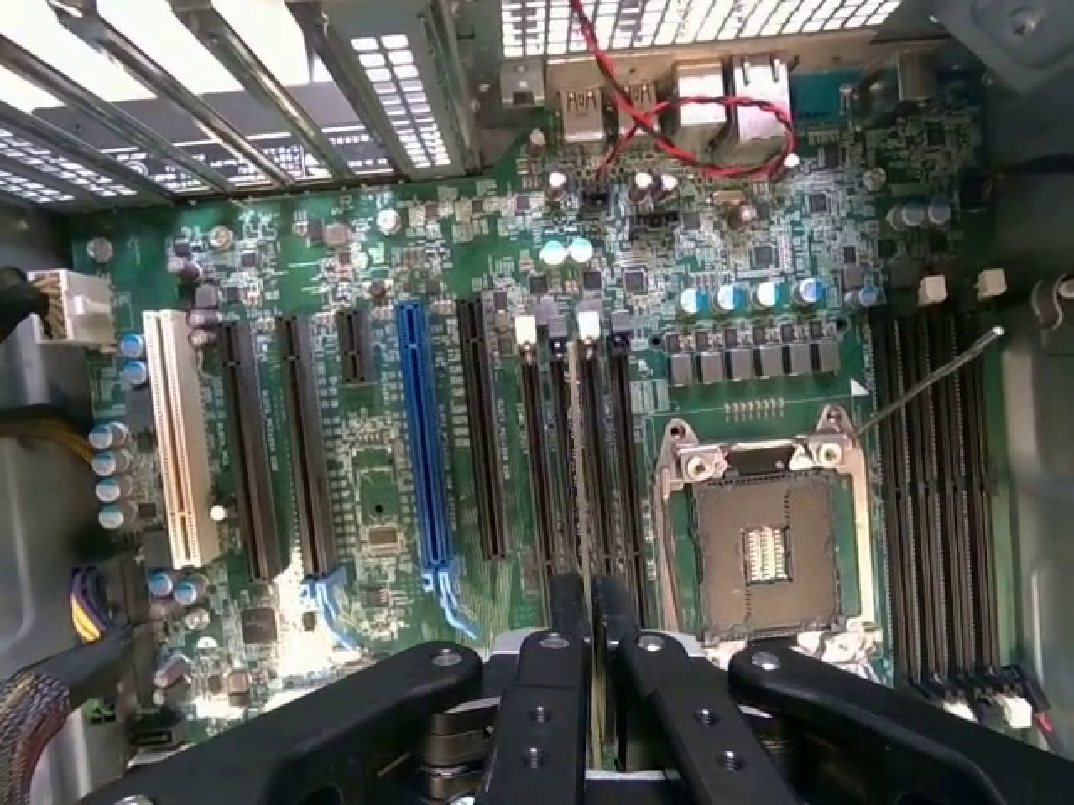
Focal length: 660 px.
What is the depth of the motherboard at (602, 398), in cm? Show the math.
Actual size ≈ 27.2 cm
Endpoints: (101, 441), (876, 375)
Size in the image = √((876 - 101)² + (441 - 375)²) = 778 px
Distance = focal length · actual size / size in the image = 660 · 27.2 / 778 = 23.1 cm
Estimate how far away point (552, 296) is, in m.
0.23
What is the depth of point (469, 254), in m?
0.23
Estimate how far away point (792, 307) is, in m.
0.23
